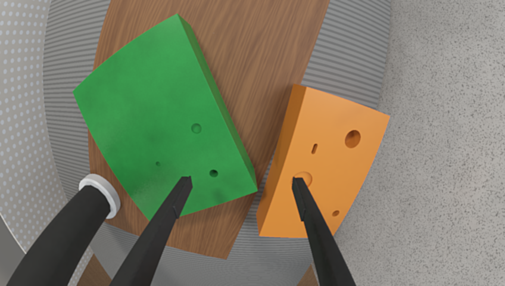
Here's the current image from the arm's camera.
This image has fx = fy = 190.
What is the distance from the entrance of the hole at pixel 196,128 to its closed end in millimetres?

approx. 4 mm

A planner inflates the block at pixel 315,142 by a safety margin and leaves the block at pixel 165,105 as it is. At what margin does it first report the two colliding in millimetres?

approx. 23 mm

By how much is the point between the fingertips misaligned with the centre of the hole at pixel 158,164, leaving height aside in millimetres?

approx. 94 mm

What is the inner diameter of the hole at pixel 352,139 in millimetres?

approx. 24 mm

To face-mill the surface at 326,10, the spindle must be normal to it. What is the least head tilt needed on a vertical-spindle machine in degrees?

approx. 3 deg

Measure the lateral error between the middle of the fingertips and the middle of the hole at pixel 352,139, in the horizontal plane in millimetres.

approx. 136 mm

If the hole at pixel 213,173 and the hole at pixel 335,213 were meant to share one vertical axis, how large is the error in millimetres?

approx. 187 mm

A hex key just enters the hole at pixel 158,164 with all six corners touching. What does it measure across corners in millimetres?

approx. 6 mm

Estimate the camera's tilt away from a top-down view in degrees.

approx. 22 deg

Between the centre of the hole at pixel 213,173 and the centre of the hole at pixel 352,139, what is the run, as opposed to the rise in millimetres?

approx. 169 mm

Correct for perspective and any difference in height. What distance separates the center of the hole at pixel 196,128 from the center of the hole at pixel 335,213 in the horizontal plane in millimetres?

approx. 226 mm

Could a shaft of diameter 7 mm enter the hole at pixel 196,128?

yes

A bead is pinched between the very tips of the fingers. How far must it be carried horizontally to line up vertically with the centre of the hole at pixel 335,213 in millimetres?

approx. 170 mm

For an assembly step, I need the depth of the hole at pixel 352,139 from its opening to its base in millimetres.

approx. 18 mm

